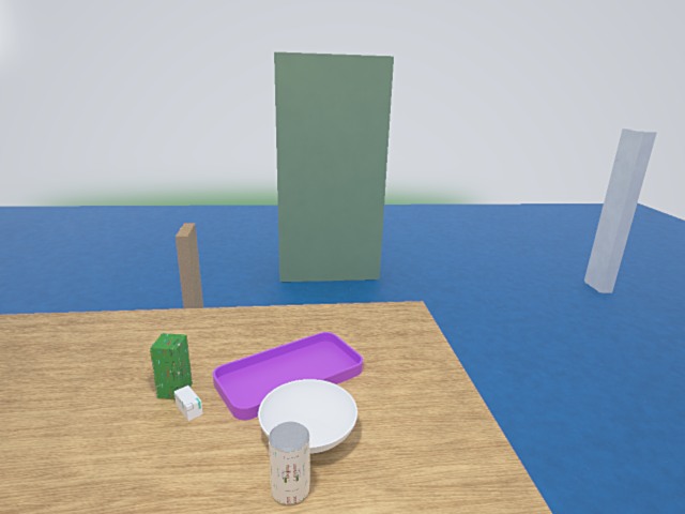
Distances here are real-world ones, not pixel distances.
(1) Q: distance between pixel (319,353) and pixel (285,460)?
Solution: roughly 44.6 cm
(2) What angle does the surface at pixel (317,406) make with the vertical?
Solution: roughly 54°
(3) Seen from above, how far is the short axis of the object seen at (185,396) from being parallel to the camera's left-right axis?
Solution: roughly 42°
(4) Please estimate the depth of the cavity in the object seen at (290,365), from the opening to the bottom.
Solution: roughly 2.5 cm
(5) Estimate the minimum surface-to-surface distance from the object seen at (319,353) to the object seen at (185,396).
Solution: roughly 5.1 cm
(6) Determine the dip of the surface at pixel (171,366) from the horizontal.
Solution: roughly 90°
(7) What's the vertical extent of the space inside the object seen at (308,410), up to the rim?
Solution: roughly 5.5 cm
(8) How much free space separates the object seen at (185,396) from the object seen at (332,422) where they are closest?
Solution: roughly 13.5 cm
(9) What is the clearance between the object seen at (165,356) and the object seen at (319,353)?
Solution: roughly 4.7 cm
